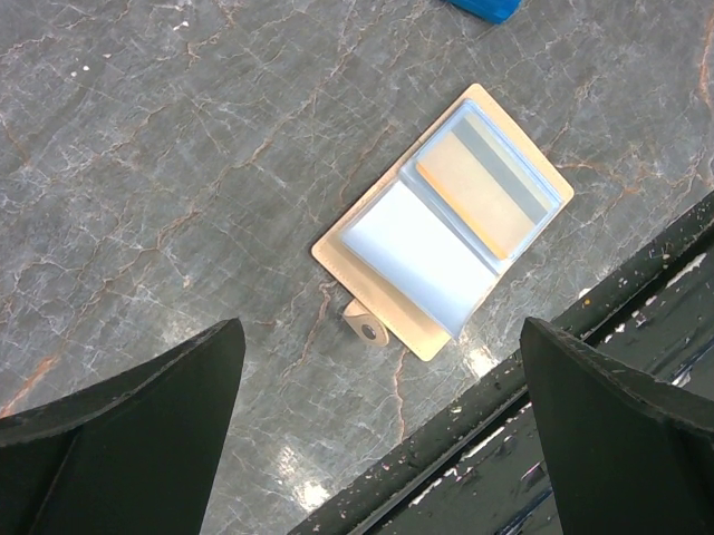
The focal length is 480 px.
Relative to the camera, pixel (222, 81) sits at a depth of 292 mm.
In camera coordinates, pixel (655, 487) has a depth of 72 mm.
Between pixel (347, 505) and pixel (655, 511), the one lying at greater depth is pixel (347, 505).
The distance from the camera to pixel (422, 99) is 314 mm.
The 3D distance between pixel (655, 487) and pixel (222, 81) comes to 292 mm.
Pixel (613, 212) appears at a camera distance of 339 mm.
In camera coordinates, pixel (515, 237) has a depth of 314 mm.
